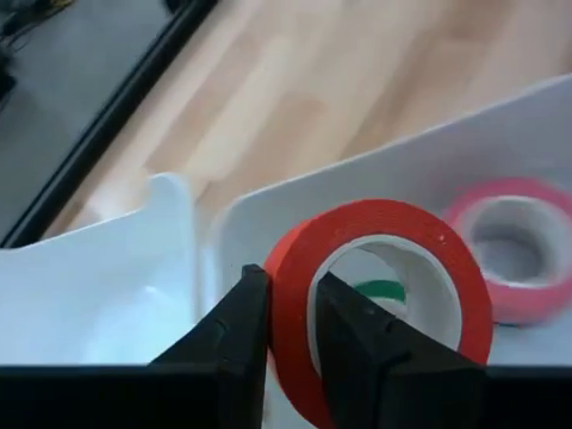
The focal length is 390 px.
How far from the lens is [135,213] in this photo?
0.24 metres

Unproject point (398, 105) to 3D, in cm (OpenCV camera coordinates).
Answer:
(8.3, -8.1, 29.6)

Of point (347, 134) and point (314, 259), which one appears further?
point (347, 134)

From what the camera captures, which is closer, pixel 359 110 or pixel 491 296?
pixel 491 296

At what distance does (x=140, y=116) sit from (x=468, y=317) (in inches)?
13.76

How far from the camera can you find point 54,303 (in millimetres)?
283

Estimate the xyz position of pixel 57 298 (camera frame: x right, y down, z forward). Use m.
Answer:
(-0.177, 0.065, 0.283)

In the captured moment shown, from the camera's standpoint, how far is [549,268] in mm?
183

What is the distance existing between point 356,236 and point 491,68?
250 millimetres

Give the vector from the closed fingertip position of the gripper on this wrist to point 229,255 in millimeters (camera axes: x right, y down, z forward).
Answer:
(-32, 2, 99)

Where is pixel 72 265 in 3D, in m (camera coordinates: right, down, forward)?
(-0.153, 0.036, 0.263)

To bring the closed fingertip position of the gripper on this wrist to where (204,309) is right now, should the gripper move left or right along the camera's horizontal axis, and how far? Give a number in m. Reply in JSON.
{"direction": "left", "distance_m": 0.042}

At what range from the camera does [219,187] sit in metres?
0.31

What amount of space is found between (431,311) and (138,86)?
351mm

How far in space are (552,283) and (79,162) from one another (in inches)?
14.14

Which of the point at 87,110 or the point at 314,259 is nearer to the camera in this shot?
the point at 314,259

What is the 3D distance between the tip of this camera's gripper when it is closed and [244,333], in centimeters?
4.2

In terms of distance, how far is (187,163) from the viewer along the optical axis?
32.8 centimetres

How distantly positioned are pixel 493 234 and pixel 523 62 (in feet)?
0.52

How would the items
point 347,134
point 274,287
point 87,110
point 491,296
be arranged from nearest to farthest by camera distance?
1. point 274,287
2. point 491,296
3. point 347,134
4. point 87,110

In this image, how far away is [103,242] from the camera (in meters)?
0.25

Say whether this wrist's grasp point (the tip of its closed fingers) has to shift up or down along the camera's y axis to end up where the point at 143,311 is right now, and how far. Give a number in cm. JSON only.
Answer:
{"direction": "down", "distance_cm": 5.3}

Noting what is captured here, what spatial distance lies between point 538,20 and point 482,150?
0.566 feet

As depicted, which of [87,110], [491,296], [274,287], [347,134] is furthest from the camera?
[87,110]

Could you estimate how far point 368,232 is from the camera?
10.9 centimetres

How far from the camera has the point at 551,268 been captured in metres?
0.18

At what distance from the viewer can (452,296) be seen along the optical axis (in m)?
0.11
